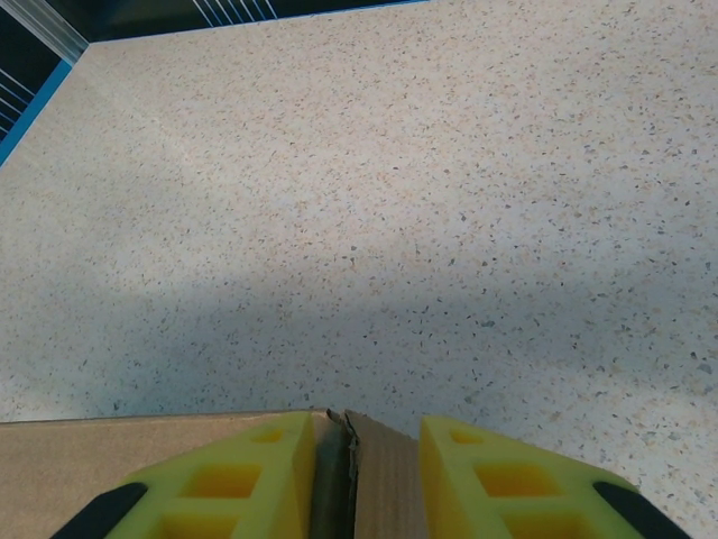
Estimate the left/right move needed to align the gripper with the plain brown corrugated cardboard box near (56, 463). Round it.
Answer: Roughly 9 cm to the left for the plain brown corrugated cardboard box near (56, 463).
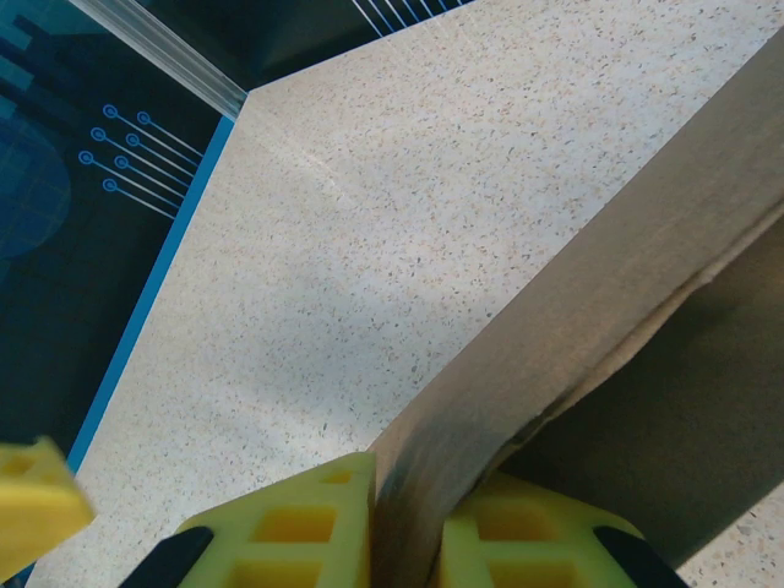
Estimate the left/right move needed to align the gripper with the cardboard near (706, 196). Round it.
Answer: Roughly 4 cm to the right for the cardboard near (706, 196).
